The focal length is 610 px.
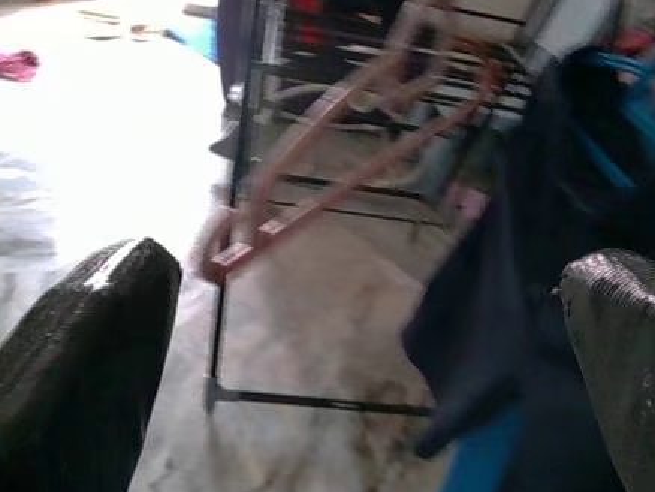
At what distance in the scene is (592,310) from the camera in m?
0.094

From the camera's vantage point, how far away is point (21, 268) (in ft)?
3.783

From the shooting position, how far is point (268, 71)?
2.889ft

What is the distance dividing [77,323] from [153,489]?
2.883 feet

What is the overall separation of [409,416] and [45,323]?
1016 mm

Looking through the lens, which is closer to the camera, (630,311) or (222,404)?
(630,311)

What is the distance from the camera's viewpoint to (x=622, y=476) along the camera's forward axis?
8.5 cm

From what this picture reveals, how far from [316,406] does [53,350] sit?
3.147 ft

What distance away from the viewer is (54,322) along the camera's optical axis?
2.74 inches

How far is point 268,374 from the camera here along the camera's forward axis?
105.5 cm

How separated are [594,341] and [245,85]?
0.811m

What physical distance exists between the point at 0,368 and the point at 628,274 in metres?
0.083

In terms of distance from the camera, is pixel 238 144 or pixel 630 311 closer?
pixel 630 311

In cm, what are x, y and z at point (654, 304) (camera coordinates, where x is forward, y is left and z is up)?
(7.8, -4.2, -0.8)

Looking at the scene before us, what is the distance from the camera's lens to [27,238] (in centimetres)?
122.8

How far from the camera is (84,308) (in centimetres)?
7.2

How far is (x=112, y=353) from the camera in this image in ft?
0.242

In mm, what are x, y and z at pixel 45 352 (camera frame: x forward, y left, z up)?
(65, 31, -12)

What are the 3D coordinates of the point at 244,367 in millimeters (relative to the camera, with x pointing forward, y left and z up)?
(1058, 146, -212)

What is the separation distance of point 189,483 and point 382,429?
319mm
